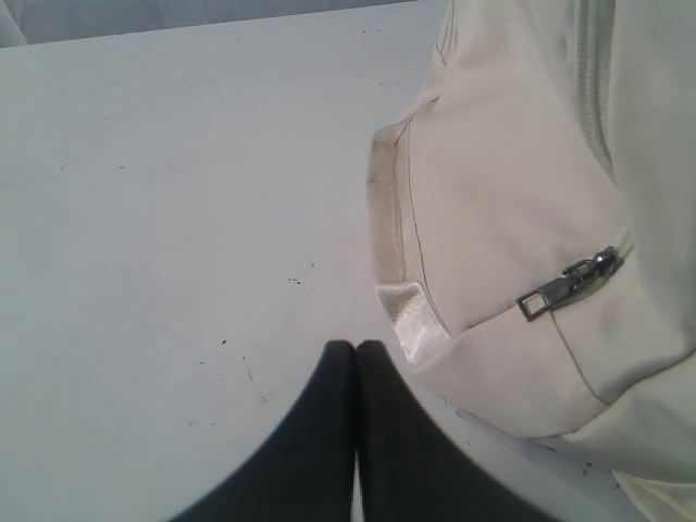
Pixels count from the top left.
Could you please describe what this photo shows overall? A cream-coloured fabric item with a zip lies on the right side of a pale surface that has small dark specks and marks. Dark, pointed gripper fingers reach in from the bottom edge. Much of the surface on the left is otherwise empty.
For my depth test, please say which of the spot at <218, 294> and the point at <522, 196> is the farther object. Answer in a sentence. As for the spot at <218, 294> and the point at <522, 196>, the farther away is the spot at <218, 294>.
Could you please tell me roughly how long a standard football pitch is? About 105 metres
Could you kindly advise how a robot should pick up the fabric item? Pinch a loose fold of the cloth gently and lift slowly, keeping clear of the zip so it doesn't snag.
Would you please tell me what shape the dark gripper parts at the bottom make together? Roughly a triangle, pointing upwards
